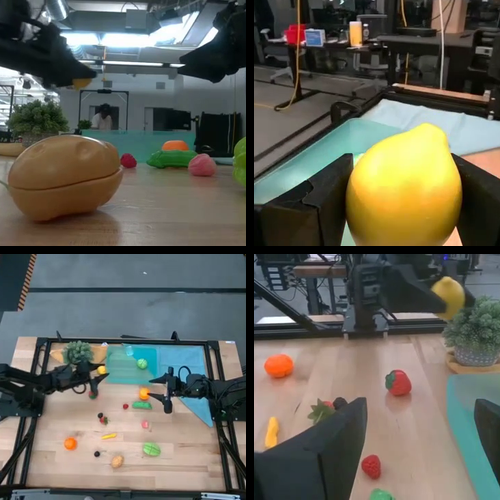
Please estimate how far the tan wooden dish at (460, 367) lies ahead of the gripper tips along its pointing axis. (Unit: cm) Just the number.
33.8
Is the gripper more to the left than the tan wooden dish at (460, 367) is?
Yes
